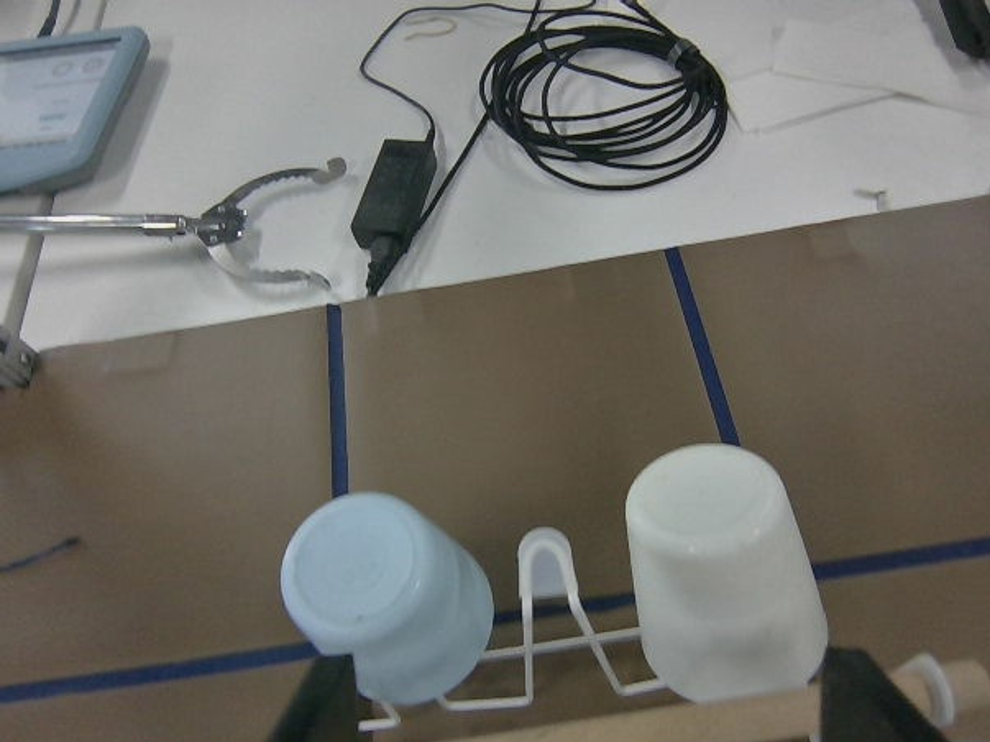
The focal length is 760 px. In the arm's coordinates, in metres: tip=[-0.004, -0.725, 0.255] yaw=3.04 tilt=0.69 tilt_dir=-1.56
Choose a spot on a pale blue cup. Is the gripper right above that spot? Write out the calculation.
Pale blue cup: pixel (381, 590)
Going straight down, the gripper lands at: (597, 733)
Error right in the image ≈ -0.074 m
Error up in the image ≈ 0.052 m
Image right, in the arm's axes = (cos(yaw), sin(yaw)) = (cos(3.04), sin(3.04)) = (-0.995, 0.101)
Image up, in the arm's axes = (-sin(yaw), cos(yaw)) = (-0.101, -0.995)
Move = error right × image right + error up × image up = -0.074 × (-0.995, 0.101) + 0.052 × (-0.101, -0.995) = (0.068, -0.059) m
Goal = tip + move = (-0.004, -0.725) + (0.068, -0.059) = (0.064, -0.784) m
Length of the move = √(0.068² + (-0.059)²) = 0.090 m
Lined up (within 0.02 m)? 0.090 ≥ 0.02, so no
